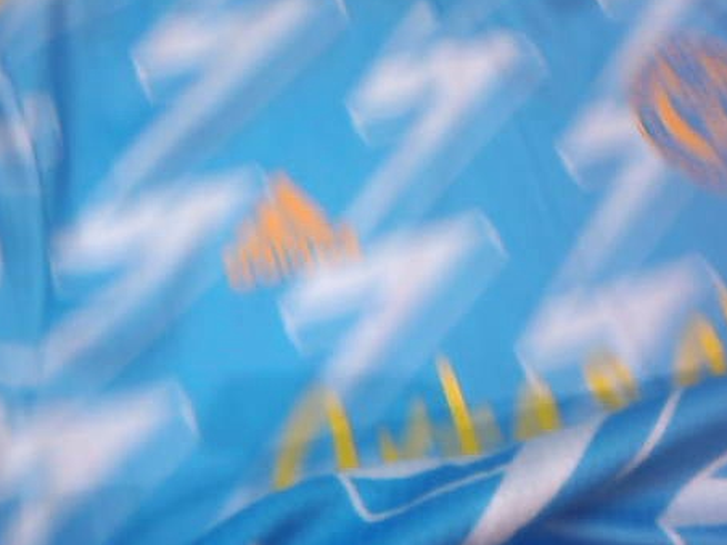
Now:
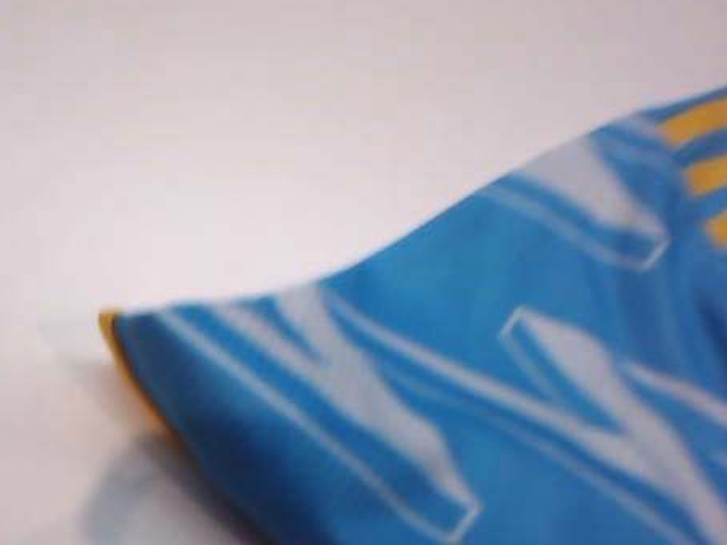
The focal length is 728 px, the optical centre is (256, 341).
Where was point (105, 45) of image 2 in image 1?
out of view
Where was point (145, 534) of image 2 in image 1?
out of view
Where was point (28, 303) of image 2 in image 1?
out of view
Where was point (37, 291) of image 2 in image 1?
out of view
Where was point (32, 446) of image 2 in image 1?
out of view
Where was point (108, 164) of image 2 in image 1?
out of view
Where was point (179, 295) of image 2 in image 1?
out of view
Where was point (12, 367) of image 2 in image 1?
out of view
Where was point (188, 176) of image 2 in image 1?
out of view
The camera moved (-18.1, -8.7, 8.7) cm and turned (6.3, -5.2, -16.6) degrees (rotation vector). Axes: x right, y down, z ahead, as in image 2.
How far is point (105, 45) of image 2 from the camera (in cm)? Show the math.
Same point in image 1: out of view, so can't triangulate
Depth ≈ 24.4 cm
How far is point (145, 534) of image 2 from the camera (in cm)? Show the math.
Same point in image 1: out of view, so can't triangulate
Depth ≈ 18.4 cm
